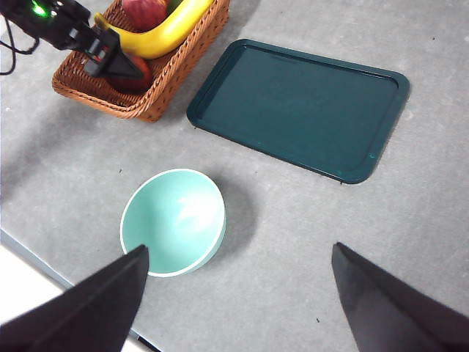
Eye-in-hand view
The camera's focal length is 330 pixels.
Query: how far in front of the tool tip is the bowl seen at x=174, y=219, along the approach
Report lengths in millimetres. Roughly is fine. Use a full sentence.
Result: In the pointing direction, the distance still to close between the jaws and the bowl seen at x=174, y=219 is 257 mm.
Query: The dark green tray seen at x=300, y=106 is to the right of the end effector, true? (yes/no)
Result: yes
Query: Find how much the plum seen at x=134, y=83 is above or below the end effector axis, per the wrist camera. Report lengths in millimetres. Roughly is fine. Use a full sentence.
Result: In the wrist camera image, the vertical offset of the plum seen at x=134, y=83 from the gripper's pointing line is 21 mm up.
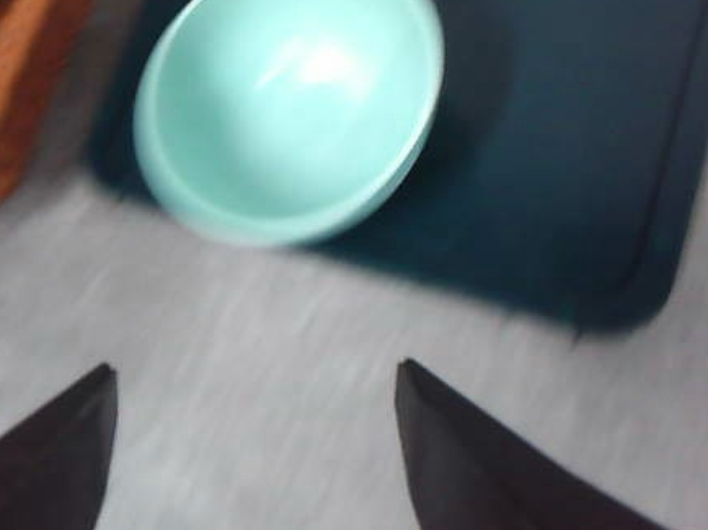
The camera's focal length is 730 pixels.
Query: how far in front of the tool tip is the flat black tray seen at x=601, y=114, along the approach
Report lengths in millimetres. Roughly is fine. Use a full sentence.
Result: In the pointing direction, the distance still to close between the jaws and the flat black tray seen at x=601, y=114 is 179 mm.
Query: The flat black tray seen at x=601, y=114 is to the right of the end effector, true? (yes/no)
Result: yes
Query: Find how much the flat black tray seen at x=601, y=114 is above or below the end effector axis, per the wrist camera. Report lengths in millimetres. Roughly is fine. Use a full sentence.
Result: In the wrist camera image, the vertical offset of the flat black tray seen at x=601, y=114 from the gripper's pointing line is 2 mm up.
